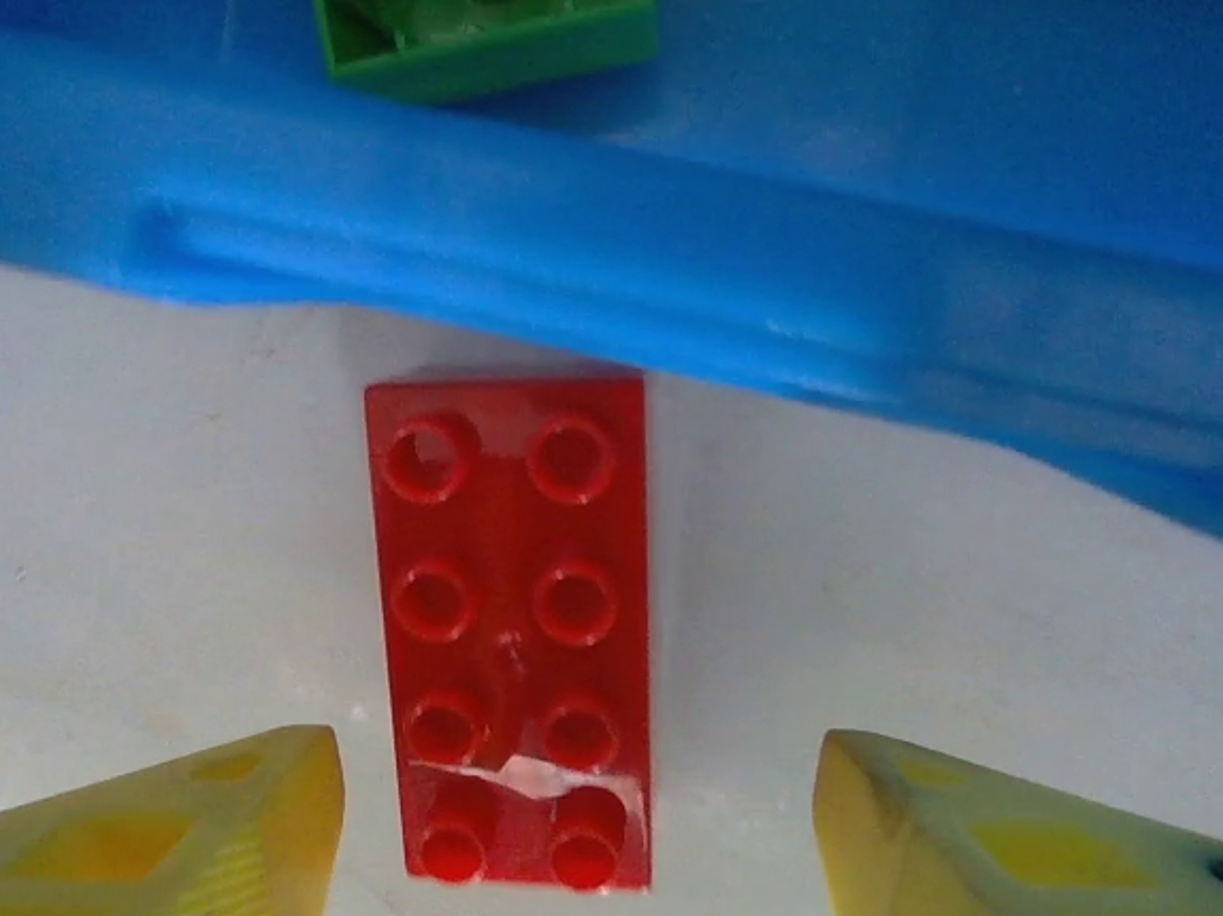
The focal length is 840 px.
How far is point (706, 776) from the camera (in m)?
0.119
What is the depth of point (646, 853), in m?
0.101
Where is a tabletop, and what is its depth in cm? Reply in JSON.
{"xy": [105, 554], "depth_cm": 12.3}
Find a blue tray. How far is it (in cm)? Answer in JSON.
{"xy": [531, 235], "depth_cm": 5.2}
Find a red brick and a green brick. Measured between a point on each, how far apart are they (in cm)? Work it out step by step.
Red brick: pixel (510, 629), depth ≈ 9.5 cm
Green brick: pixel (478, 22), depth ≈ 8.6 cm
Offset in the image plane ≈ 6.5 cm
Depth offset = 9.5 − 8.6 = 0.9 cm
Total distance = √(offset in the image plane² + depth offset²) = √(6.5² + 0.9²) = 6.6 cm
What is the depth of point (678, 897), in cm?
12.4
